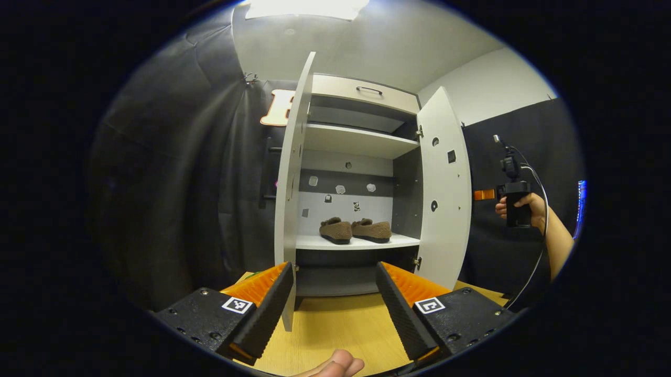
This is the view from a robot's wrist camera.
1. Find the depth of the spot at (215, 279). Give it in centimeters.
51.0 centimeters.
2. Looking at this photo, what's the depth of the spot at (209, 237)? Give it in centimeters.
55.5 centimeters.
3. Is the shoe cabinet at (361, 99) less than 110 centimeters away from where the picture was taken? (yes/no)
Yes.
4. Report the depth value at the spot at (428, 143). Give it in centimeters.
54.3 centimeters.
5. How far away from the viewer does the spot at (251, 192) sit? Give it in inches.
31.1 inches.
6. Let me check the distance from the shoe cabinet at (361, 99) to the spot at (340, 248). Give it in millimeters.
628 millimeters.
